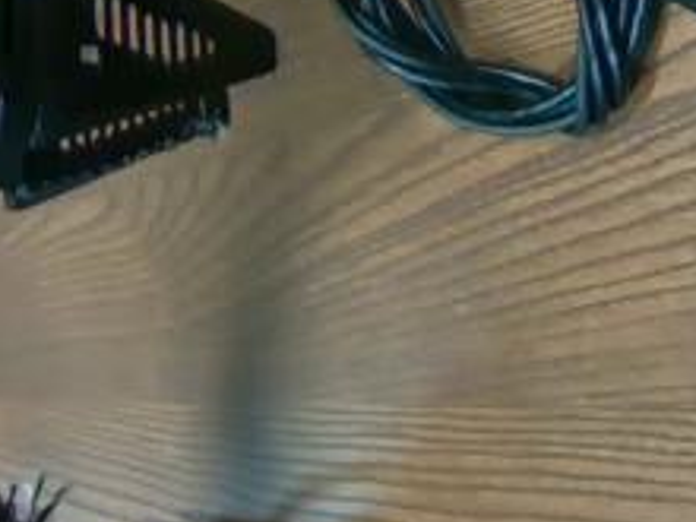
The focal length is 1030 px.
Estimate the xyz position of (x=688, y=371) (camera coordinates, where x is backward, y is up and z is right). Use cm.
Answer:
(-31.6, -3.6, 10.7)

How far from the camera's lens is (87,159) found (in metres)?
0.362

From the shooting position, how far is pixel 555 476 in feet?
1.233

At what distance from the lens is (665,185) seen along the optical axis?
305 mm

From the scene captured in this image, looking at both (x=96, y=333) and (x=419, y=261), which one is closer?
(x=419, y=261)

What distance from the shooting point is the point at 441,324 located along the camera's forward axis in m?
0.406

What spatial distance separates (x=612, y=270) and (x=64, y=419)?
1.625 feet

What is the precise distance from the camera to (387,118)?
402mm

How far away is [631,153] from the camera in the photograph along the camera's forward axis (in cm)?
31.2

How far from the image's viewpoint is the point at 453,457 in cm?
41.9

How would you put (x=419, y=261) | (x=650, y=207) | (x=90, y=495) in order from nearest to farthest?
(x=650, y=207) < (x=419, y=261) < (x=90, y=495)

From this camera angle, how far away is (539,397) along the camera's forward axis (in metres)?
0.372

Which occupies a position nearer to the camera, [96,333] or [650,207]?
[650,207]

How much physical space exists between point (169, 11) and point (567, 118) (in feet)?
0.413

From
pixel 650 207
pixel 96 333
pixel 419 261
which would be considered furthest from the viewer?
pixel 96 333

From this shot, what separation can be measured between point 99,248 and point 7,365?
0.203 metres

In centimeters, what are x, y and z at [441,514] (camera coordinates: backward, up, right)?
(-43.5, -10.4, 4.0)

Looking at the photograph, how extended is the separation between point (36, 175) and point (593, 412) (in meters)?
0.200

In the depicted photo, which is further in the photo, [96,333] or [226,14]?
[96,333]

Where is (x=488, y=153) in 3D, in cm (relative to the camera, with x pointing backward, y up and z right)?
(-36.3, 3.8, 5.1)

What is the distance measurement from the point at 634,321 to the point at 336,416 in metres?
0.185

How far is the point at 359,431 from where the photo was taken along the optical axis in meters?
0.467

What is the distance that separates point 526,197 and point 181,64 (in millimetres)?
121
